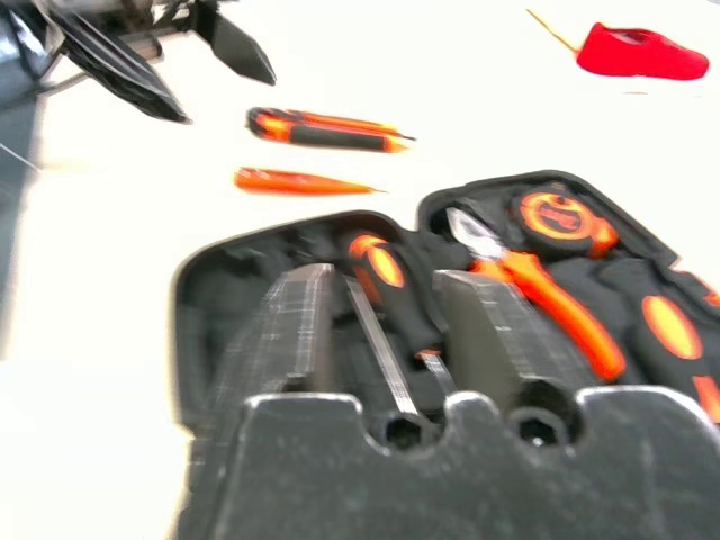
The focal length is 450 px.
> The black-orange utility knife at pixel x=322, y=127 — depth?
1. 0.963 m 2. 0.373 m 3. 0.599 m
2.
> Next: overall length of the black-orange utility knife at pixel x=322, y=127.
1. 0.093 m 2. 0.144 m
2.
